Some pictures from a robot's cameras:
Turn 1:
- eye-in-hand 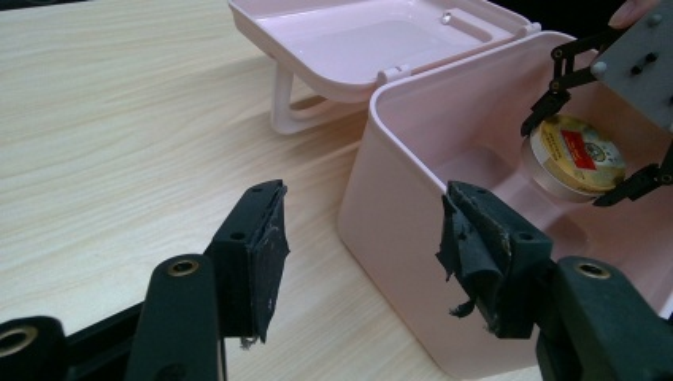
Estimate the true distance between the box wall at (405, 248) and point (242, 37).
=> Approximately 33.6 centimetres
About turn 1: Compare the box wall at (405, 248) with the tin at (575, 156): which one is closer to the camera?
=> The box wall
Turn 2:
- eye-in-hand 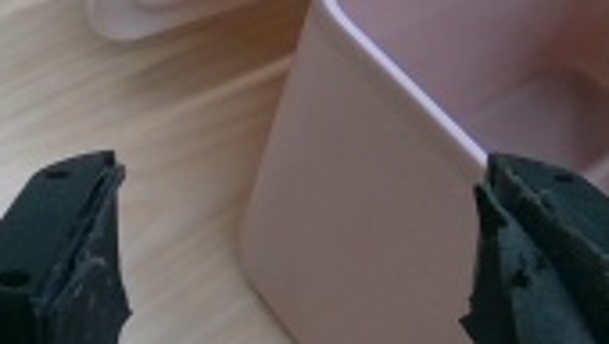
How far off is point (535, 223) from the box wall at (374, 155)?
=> Approximately 8.9 centimetres
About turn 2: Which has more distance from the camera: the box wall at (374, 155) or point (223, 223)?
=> Point (223, 223)
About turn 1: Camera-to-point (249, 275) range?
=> Approximately 7.3 centimetres
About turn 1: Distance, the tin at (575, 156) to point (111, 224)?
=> Approximately 34.2 centimetres
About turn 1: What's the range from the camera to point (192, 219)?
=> Approximately 26.1 centimetres
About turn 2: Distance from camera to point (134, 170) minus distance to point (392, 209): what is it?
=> Approximately 10.0 centimetres
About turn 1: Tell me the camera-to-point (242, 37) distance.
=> Approximately 40.8 centimetres
